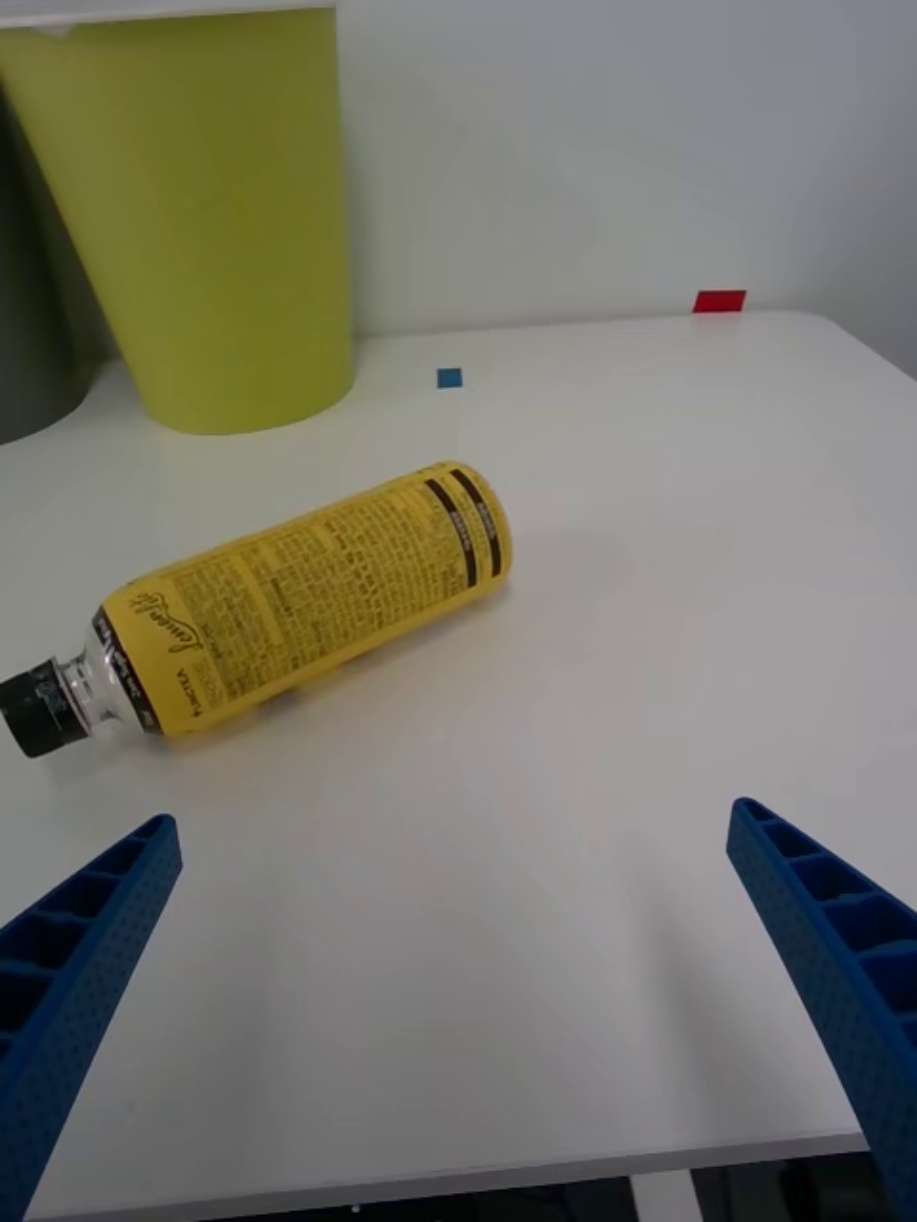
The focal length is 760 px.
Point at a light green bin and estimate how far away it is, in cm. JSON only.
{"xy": [201, 201], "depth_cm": 41.4}
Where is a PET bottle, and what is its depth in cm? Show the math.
Pixel: (306, 594)
Opposite edges: (223, 544), (286, 692)
Span in pixels = √((286 − 223)² + (692 − 544)²) = 161 px
Actual span ≈ 6.2 cm
Distance from the camera = focal length × actual span / span in pixels = 760 × 6.2 / 161 = 29.3 cm
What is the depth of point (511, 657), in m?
0.328
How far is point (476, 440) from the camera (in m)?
0.493
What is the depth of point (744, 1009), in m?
0.211
